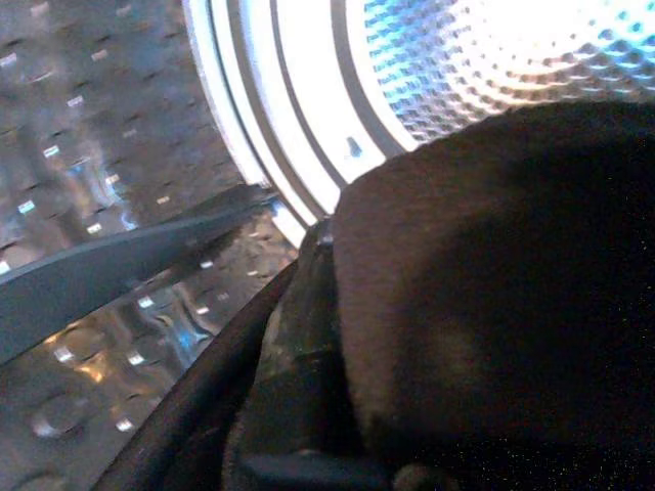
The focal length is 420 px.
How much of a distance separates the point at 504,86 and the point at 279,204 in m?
0.217

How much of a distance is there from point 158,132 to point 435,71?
0.240 meters

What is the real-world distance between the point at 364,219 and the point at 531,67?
345mm

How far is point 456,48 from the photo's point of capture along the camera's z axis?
13.61 inches

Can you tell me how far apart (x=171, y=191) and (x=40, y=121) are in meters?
0.099

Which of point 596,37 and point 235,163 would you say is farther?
point 235,163

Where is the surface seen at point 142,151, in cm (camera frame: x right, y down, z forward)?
(-14.6, -7.0, 32.8)

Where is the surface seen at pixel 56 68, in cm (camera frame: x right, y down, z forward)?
(-19.0, -12.2, 29.1)

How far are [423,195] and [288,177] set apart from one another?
0.340 m

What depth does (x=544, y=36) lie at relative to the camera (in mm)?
316

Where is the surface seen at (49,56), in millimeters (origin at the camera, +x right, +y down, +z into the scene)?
(-193, -128, 288)

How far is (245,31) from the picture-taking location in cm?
35.1

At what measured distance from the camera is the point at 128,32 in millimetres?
311

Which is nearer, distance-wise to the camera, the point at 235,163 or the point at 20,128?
the point at 20,128

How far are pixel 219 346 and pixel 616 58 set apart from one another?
0.338m

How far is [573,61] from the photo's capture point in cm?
30.8

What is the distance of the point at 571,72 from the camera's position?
0.312 m

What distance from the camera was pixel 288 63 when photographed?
1.244ft

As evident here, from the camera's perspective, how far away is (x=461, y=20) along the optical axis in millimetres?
331

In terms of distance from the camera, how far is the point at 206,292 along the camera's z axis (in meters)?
0.351
